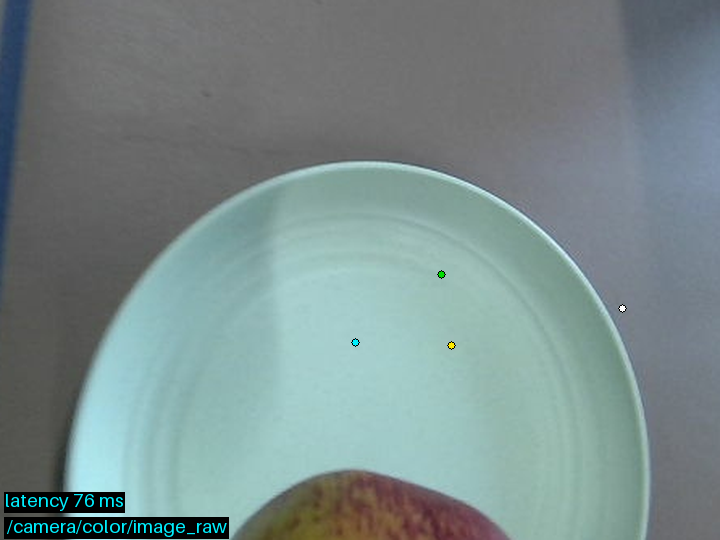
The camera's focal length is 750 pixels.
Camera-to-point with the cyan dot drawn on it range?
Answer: ~11.9 inches
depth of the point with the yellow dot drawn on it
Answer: ~12.6 inches
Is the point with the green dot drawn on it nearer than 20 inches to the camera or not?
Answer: Yes
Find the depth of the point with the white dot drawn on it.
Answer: ~14.4 inches
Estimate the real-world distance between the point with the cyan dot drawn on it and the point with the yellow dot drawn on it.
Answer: ~1.7 inches
